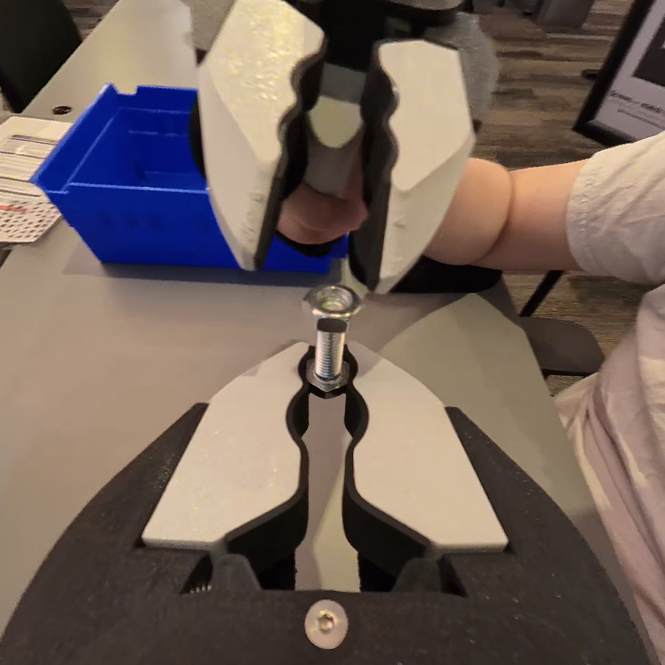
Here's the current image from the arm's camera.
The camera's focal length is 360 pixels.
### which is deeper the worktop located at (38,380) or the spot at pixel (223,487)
the worktop located at (38,380)

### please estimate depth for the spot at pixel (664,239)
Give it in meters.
approximately 0.287 meters

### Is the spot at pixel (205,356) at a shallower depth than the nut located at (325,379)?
nope

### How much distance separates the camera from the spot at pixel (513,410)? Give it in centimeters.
approximately 34.1 centimeters

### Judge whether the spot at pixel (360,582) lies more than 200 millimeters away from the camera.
yep

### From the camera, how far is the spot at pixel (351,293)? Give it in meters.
approximately 0.096 meters

